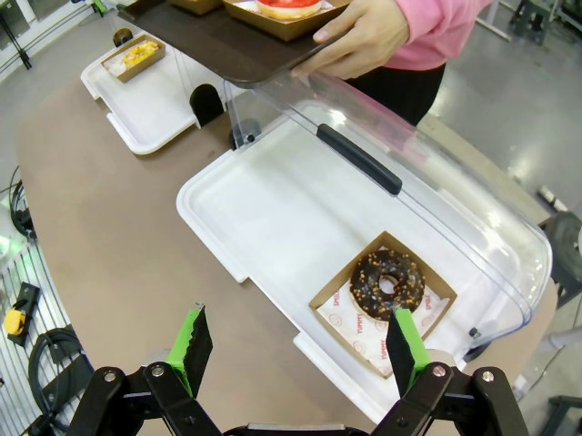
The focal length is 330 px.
Camera-to-chocolate donut at <389, 283> range? Use a full sentence. The z-distance from the camera to the chocolate donut at <389, 283> is 39.3 cm.
In this picture, how far from the camera is the spot at pixel <93, 213>? Use a full sentence. Relative to the camera, the spot at pixel <93, 213> sits at a depth of 50.4 cm.
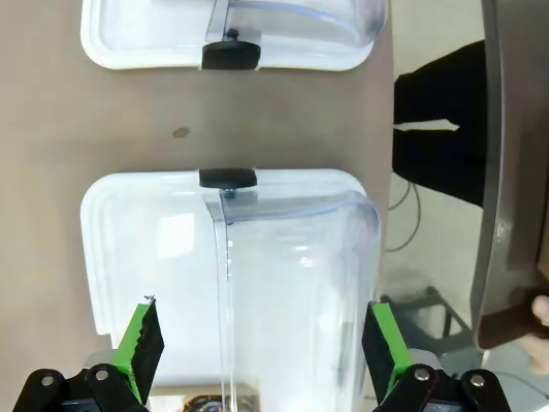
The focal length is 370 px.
Camera-to-spot at pixel <443, 251> range? Use a full sentence. The z-distance from the camera to the spot at pixel <443, 251> is 146.0 cm.
In this picture, how far from the camera is the brown tray at <512, 138>? Use a full sentence. Relative to the camera, the brown tray at <512, 138> sits at a depth of 23.4 cm.
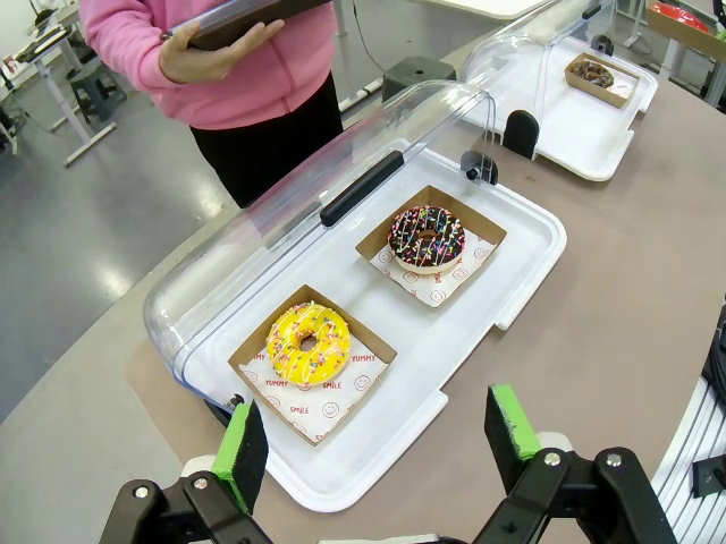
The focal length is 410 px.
Camera-to-spot at pixel <482, 196> range? Use a full sentence. The z-distance from the camera to the spot at pixel <482, 196> is 54.8 cm.
In this picture, how far from the camera is the yellow donut at <306, 343>? Use a full sentence. Relative to the camera, the yellow donut at <306, 343> sits at a depth of 44.6 cm.
